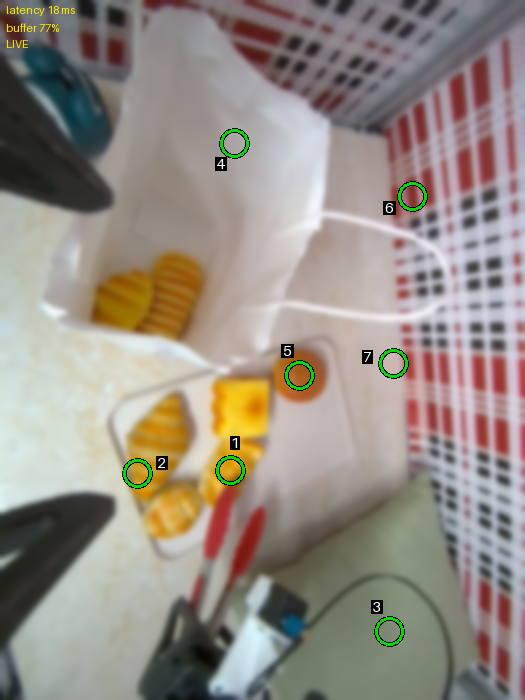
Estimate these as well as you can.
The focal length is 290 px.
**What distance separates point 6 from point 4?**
~17.7 in.

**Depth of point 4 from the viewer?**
~11.3 in.

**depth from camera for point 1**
~17.9 in.

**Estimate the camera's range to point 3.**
~18.8 in.

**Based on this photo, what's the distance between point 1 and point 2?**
~5.0 in.

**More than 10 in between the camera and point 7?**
Yes.

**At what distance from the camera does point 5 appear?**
~19.4 in.

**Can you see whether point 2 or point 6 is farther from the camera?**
Point 6.

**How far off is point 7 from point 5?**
~10.2 in.

